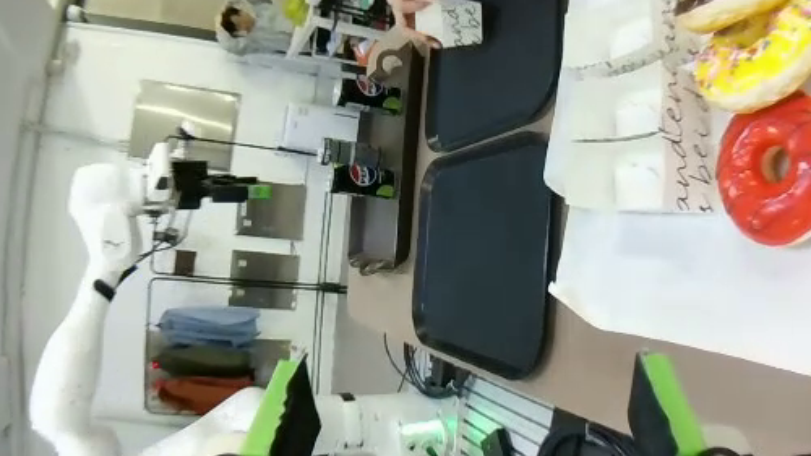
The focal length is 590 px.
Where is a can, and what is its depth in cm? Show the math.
Position in the image: (351, 179)
Edges: (331, 177), (394, 183)
Apparent size = √((394 − 331)² + (183 − 177)²) = 63 px
Actual size ≈ 9.6 cm
Depth = focal length × actual size ÷ apparent size = 590 × 9.6 ÷ 63 = 89.9 cm
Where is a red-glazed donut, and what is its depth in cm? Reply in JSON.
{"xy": [780, 210], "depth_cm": 29.3}
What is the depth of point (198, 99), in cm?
306.1
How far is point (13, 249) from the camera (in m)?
2.585
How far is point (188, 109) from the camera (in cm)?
304.8
